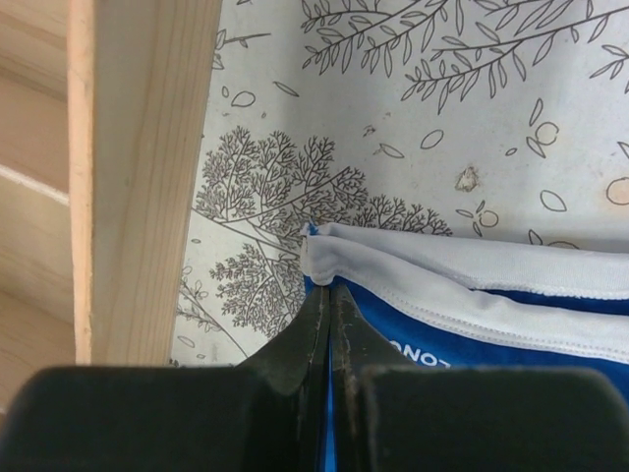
For this image, is the point at (292, 296) less than 5 inches away from the camera? No
Report the depth value at the point at (22, 118). In inches, please. No need to be exact. 5 inches
What's the camera's distance to the point at (114, 303) in inches? No need to be exact. 5 inches
Under 2.5 inches from the camera, the point at (260, 130)? No
In the actual world, the point at (567, 138) is how far from the point at (22, 118) in inches? No need to be exact. 6 inches
From the camera, how far is the point at (181, 96) in inches? No need to be exact. 5 inches
Compute the depth of the point at (567, 138) in camera coordinates. In inches, please. No need to be exact. 4 inches
